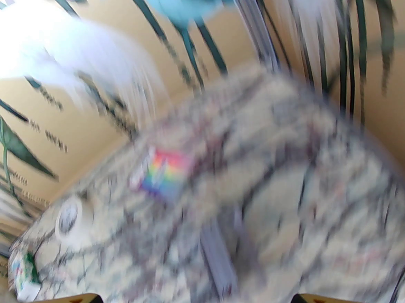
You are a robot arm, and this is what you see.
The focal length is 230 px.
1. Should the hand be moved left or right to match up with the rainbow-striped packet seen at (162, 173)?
left
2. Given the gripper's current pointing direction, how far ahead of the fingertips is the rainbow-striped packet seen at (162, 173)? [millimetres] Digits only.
327
